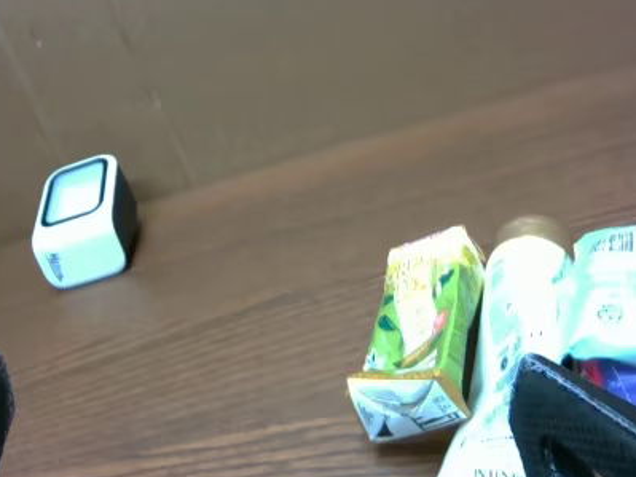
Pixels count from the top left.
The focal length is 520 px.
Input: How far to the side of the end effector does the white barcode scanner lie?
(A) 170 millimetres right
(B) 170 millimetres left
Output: B
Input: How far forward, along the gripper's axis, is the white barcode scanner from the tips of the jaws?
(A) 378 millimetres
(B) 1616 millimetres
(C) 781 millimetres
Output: A
